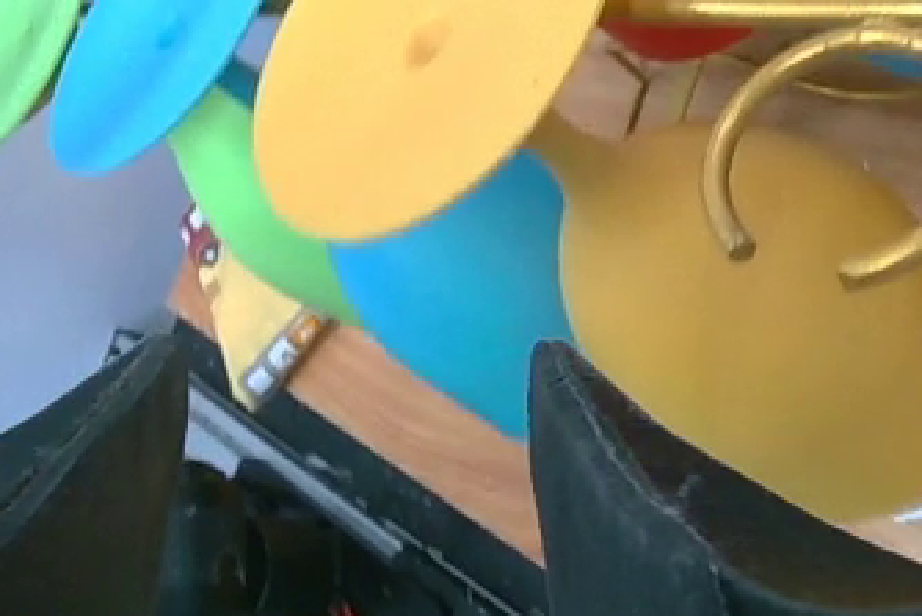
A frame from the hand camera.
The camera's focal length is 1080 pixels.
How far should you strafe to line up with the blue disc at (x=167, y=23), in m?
Should be 0.045 m to the left.

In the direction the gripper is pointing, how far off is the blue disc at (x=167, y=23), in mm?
About 107 mm along the axis.

